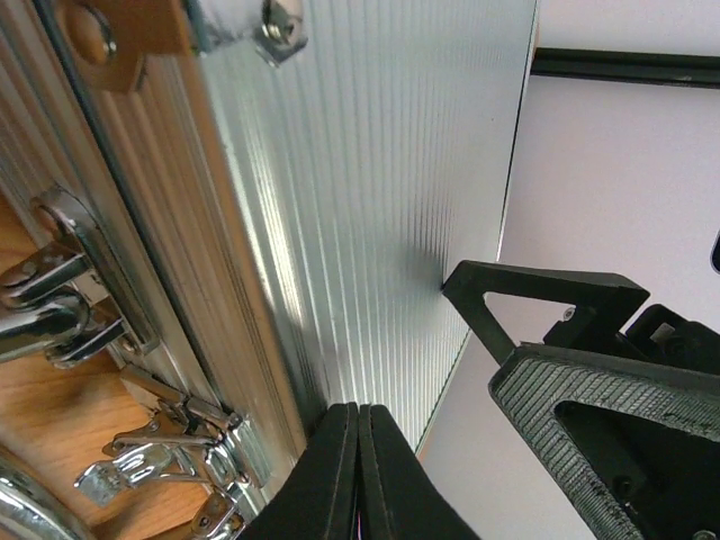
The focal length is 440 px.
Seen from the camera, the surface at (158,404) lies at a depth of 10.5cm.
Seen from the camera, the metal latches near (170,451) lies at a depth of 10.3cm.
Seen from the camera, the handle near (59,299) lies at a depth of 7.0cm.
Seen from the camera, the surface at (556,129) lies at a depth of 67.0cm.
